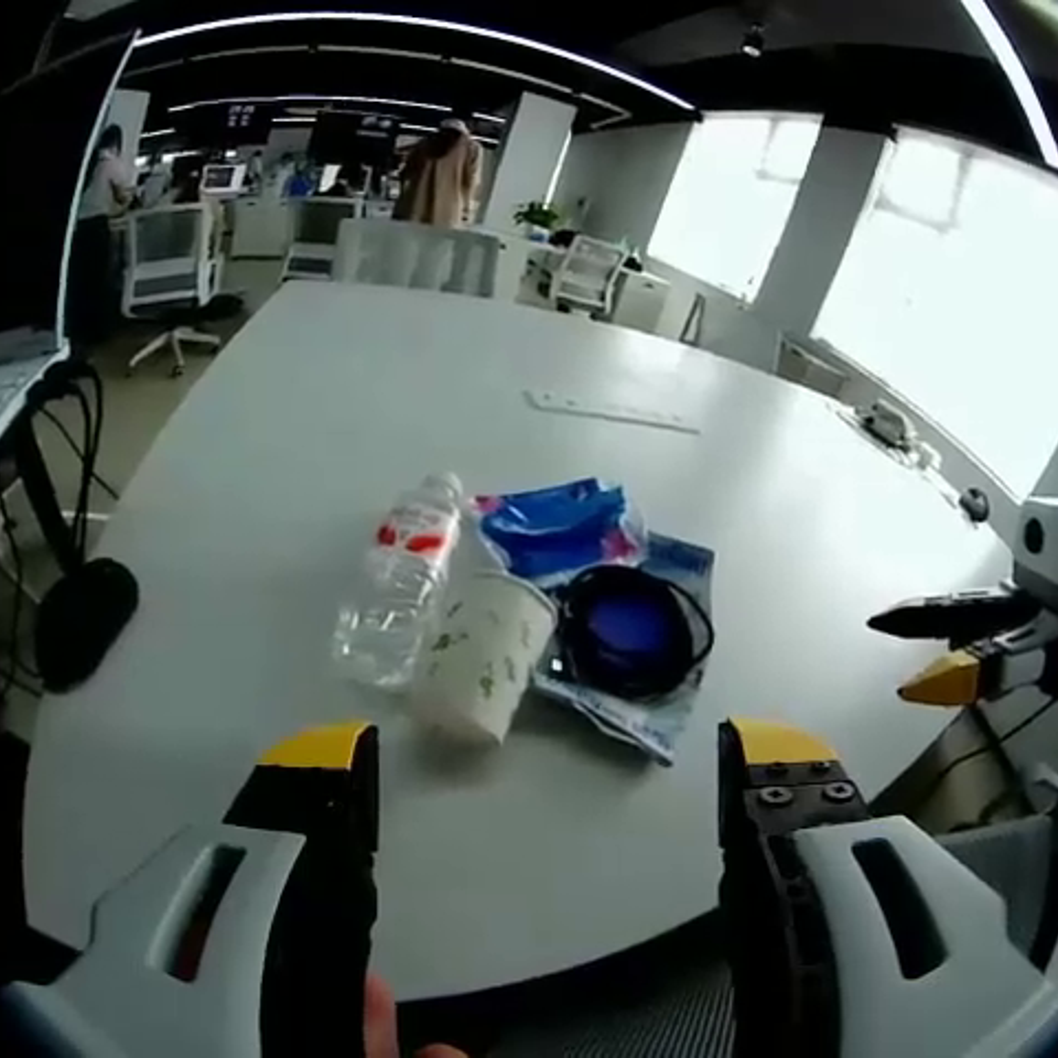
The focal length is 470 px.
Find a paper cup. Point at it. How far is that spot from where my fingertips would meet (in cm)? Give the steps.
Where the fingertips would meet: pixel (541, 706), depth ≈ 12.4 cm
Paper cup: pixel (499, 618), depth ≈ 23.0 cm
Ahead = object depth − fingertip depth = 23.0 − 12.4 = 10.6 cm
Right of the fingertips ≈ -2.3 cm
Down from the fingertips ≈ -0.5 cm
Distance = √(ahead² + right² + down²) = √(10.6² + (-2.3)² + (-0.5)²) = 10.9 cm
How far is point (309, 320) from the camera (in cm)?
65.1
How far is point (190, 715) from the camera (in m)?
0.18
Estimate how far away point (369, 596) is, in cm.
27.6
